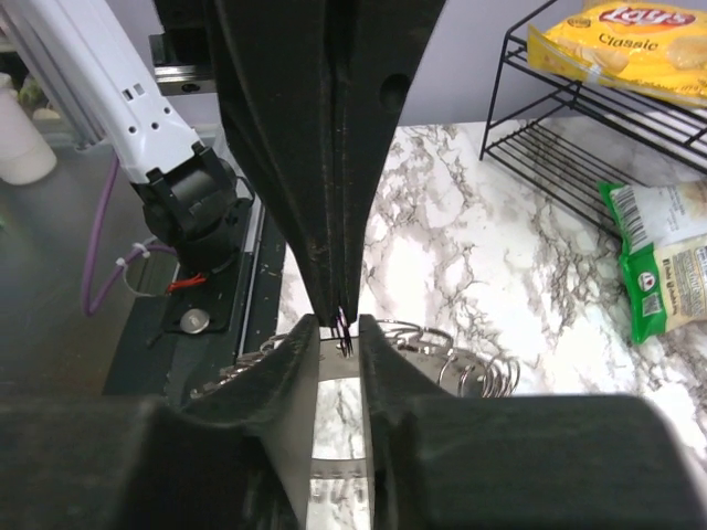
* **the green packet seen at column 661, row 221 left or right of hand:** Right
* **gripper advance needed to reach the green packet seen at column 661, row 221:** 213 mm
